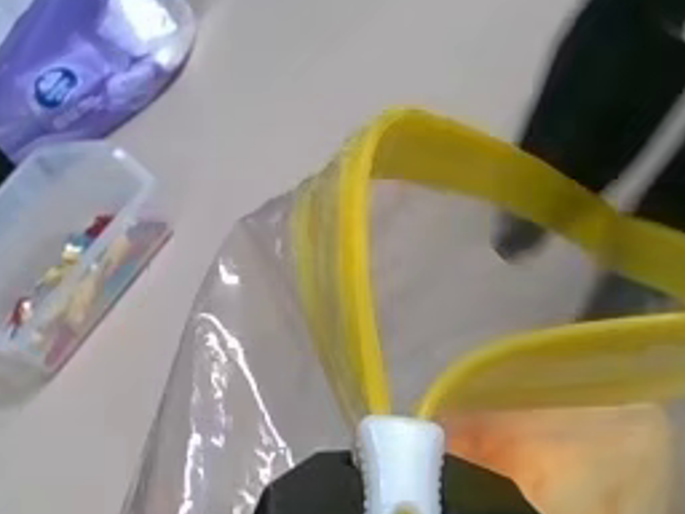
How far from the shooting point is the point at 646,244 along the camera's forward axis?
0.184m

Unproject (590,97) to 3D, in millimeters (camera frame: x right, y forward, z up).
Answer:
(43, 194, 27)

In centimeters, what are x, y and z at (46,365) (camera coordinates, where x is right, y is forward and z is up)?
(-12.2, 43.0, -4.5)

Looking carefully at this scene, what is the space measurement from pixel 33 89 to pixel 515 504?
23.06 inches

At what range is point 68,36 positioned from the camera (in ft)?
2.026

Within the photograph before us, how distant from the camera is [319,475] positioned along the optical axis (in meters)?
0.086

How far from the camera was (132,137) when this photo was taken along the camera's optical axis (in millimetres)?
591

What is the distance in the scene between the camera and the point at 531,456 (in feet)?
0.448

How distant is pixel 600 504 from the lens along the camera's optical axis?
139mm

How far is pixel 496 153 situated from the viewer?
163 mm

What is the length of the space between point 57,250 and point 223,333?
1.137 ft

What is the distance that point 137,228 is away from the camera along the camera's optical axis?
472mm

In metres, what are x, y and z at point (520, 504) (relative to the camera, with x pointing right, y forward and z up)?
(0.014, 0.081, -0.019)

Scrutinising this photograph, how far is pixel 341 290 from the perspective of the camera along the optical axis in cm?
10.8
